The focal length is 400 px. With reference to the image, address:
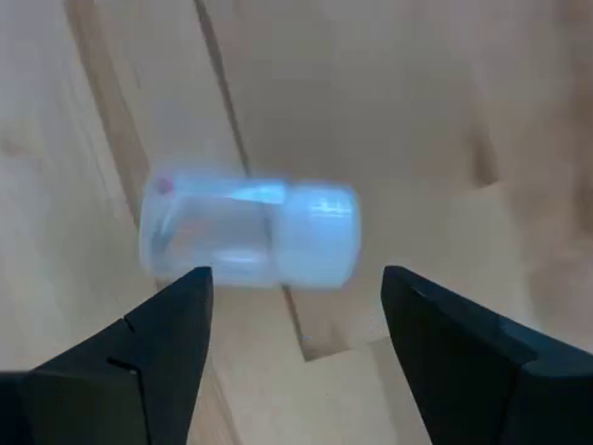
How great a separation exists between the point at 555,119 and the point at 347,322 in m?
0.11

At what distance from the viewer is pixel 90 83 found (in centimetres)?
14.2

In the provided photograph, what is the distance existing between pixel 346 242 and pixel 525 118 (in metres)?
0.08

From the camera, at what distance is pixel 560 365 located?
0.06 metres

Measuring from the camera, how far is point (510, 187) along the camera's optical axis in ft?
0.52

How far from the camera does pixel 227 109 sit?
147mm

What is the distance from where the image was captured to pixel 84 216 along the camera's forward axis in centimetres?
14.5

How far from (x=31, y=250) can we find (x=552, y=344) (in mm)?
161

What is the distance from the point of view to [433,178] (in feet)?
0.51

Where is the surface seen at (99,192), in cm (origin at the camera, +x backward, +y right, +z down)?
(-14.5, -7.3, -1.1)

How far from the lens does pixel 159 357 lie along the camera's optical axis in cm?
6.5

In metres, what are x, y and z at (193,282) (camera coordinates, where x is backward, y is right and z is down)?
(-0.091, -0.024, 0.014)

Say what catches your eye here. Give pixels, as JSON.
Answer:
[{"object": "clear bottle", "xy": [247, 235]}]

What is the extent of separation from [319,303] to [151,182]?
3.06 inches

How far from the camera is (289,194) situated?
148 mm
